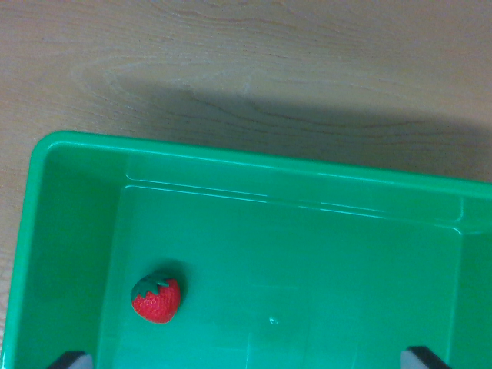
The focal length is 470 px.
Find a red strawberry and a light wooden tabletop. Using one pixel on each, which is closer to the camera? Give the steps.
Red strawberry: pixel (156, 299), depth ≈ 43.2 cm
Light wooden tabletop: pixel (247, 61), depth ≈ 48.3 cm
Depths: 43.2 < 48.3
Closer: red strawberry
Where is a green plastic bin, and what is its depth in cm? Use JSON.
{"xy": [69, 230], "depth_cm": 40.2}
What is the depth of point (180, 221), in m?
0.476
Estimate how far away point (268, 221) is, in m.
0.473
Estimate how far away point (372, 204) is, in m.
0.434
